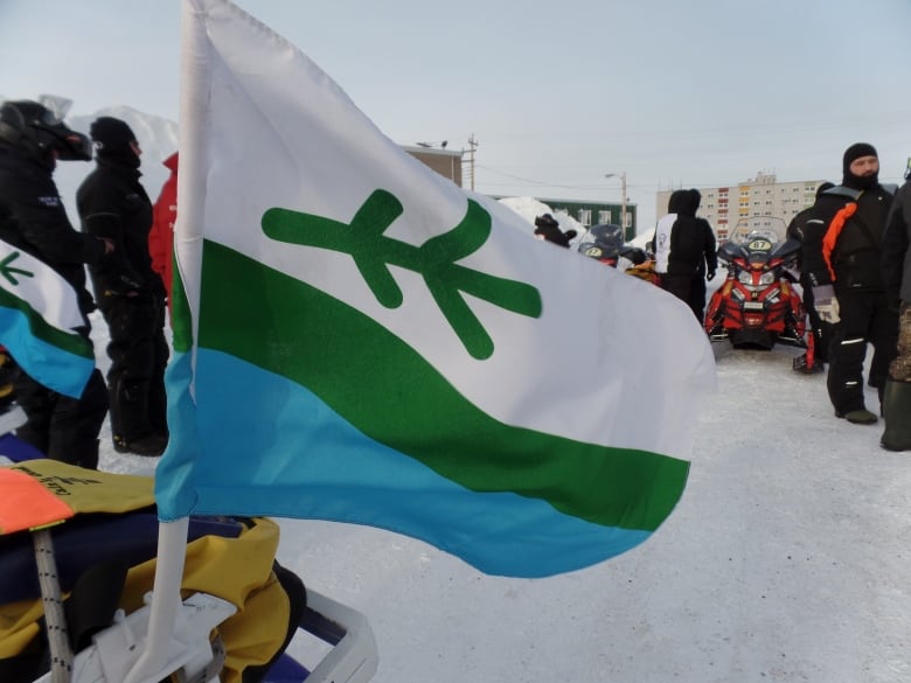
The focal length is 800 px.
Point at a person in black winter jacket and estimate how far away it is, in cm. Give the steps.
Position in the image: (127, 290)
Endpoints: (109, 117), (144, 453)
Size in pixels = sqrt((144 - 109)^2 + (453 - 117)^2) = 338 px
True size ≈ 176.3 cm
Depth = focal length * true size / size in pixels = 800 * 176.3 / 338 = 417.3 cm
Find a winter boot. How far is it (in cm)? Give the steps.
Position in the image: (141, 445)
Endpoints: (115, 444), (167, 444)
Size in pixels = 167 - 115 = 52 px
True size ≈ 28.0 cm
Depth = focal length * true size / size in pixels = 800 * 28.0 / 52 = 430.8 cm
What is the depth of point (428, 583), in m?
2.972
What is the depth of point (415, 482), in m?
1.729
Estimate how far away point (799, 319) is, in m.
6.189
